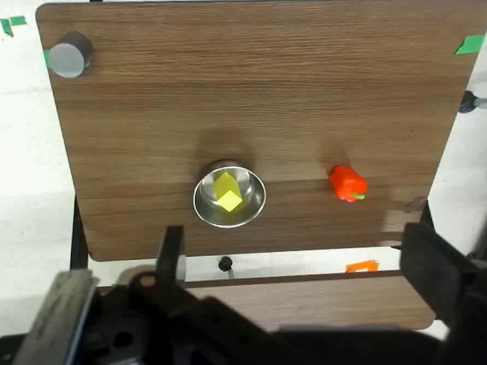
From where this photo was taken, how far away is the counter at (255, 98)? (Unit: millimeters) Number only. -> 611
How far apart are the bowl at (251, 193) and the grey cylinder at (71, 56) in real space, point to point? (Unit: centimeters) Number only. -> 35.5
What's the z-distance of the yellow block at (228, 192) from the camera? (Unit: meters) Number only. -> 0.652
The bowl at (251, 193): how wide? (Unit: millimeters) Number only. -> 126
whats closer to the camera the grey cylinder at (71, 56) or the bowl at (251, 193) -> grey cylinder
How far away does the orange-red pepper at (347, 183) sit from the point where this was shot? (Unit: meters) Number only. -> 0.647
